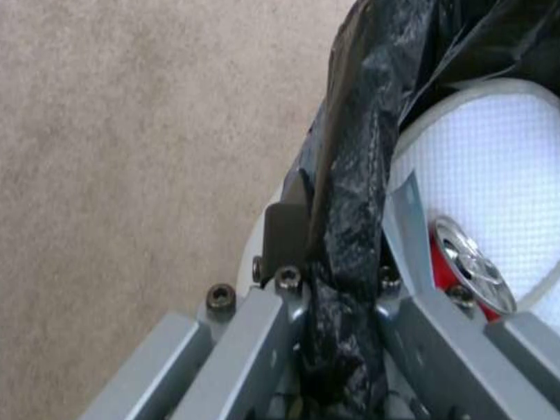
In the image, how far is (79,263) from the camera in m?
0.361

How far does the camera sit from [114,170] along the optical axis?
400 millimetres

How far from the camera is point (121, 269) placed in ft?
1.238

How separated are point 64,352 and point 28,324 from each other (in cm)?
3.9

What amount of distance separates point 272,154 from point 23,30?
329 millimetres

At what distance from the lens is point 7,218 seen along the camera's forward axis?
343 mm

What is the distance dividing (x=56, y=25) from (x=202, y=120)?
0.640 ft

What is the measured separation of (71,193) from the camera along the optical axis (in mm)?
373

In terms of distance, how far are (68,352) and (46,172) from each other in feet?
0.479

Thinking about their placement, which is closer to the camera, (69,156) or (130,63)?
(69,156)

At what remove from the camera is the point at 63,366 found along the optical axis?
13.12 inches

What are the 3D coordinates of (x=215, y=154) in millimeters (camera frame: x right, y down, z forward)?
(-89, -57, 468)

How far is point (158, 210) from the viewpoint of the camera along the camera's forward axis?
411 mm

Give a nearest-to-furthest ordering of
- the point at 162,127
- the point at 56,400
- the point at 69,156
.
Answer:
the point at 56,400 → the point at 69,156 → the point at 162,127

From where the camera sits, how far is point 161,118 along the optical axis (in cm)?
44.5

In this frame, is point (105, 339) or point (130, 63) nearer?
point (105, 339)

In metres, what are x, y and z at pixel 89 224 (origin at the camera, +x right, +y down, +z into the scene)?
(-0.209, 0.011, 0.374)
